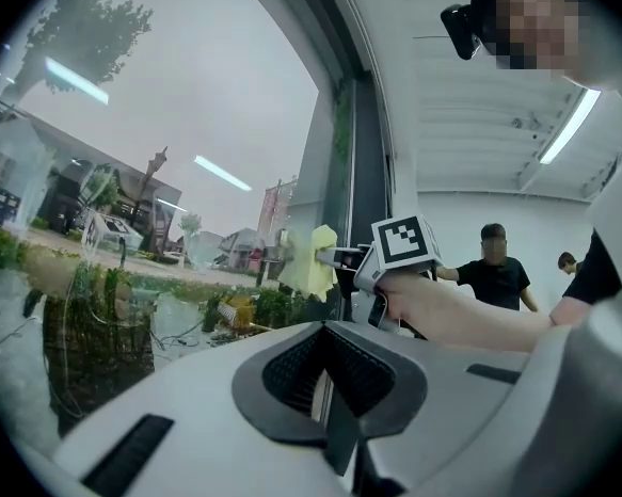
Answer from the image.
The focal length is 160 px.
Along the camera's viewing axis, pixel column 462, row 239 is 1.83 metres out.
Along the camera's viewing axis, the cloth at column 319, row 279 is 0.30 metres out.
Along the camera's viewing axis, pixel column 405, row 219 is 0.18 metres out.
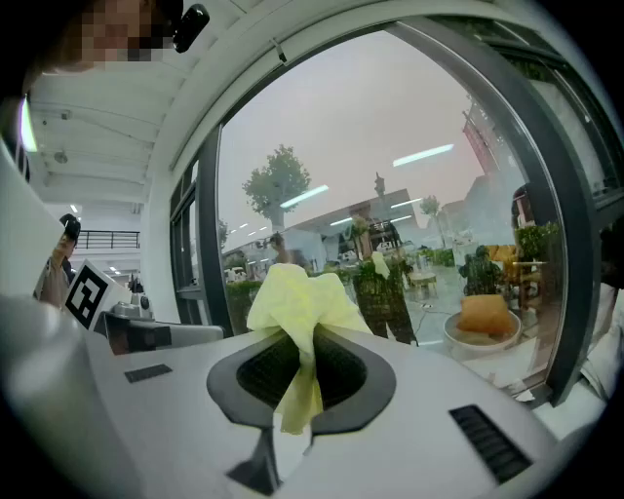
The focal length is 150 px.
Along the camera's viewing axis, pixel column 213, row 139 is 0.90 metres out.
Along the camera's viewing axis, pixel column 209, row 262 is 0.79 metres out.
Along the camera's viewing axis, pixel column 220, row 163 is 0.97 metres out.
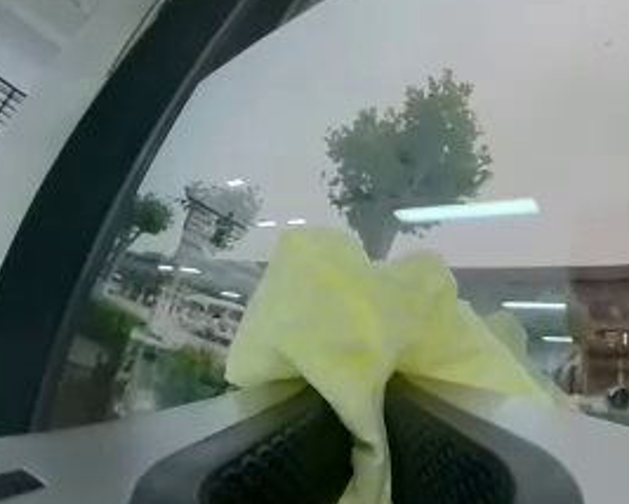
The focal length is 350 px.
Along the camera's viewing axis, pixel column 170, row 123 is 0.64 metres out.
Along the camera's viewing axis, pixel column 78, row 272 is 0.55 metres out.
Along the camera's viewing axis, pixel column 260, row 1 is 0.75 metres out.
